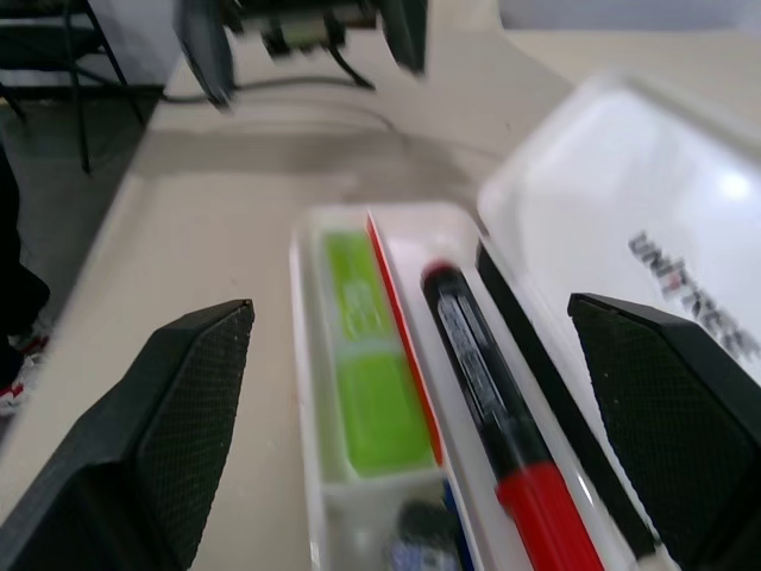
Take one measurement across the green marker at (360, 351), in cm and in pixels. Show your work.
True size ~ 2.5 cm
Endpoints: (334, 357), (401, 344)
Size in pixels = sqrt((401 - 334)**2 + (357 - 344)**2) = 68 px
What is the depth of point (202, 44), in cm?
16.5
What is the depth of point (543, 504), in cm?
13.2
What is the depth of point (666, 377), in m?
0.07
